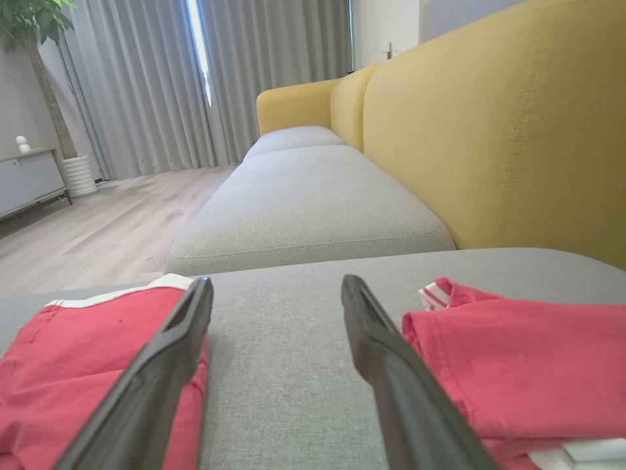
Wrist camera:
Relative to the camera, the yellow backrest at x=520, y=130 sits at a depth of 1.6 feet.
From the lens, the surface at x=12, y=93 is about 7.9 feet away.
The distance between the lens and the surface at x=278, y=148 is 5.4 feet.
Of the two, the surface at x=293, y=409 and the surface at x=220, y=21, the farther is the surface at x=220, y=21.
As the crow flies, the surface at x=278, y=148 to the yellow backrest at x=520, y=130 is 4.1 feet.
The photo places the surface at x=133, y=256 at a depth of 4.7 feet.
